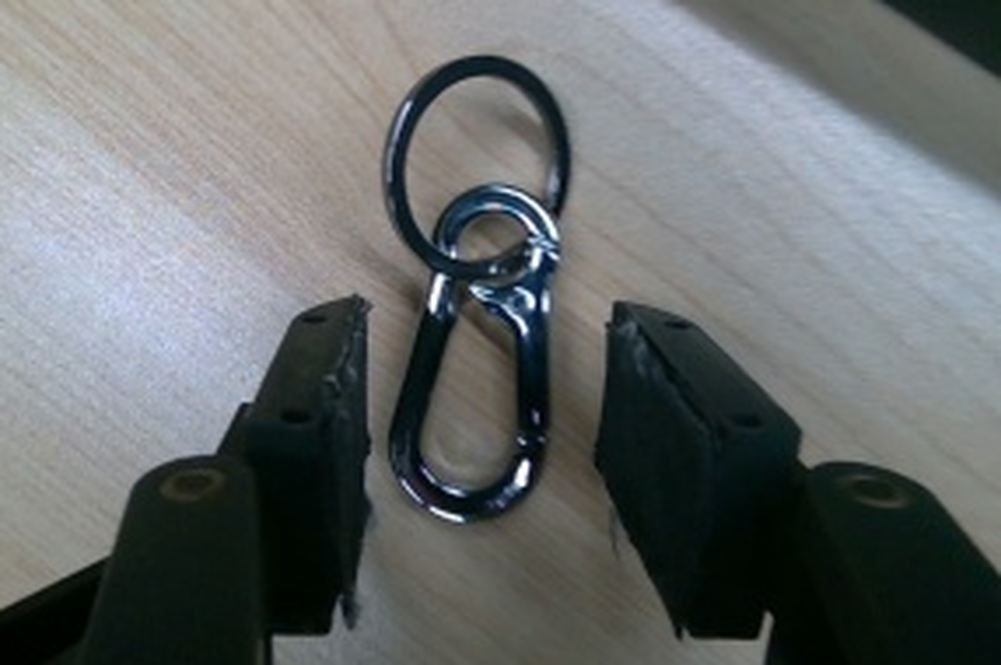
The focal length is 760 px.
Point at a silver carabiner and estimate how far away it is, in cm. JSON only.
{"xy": [512, 295], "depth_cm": 11.1}
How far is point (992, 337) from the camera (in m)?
0.108
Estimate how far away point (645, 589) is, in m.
0.115
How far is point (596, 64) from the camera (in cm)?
11.1
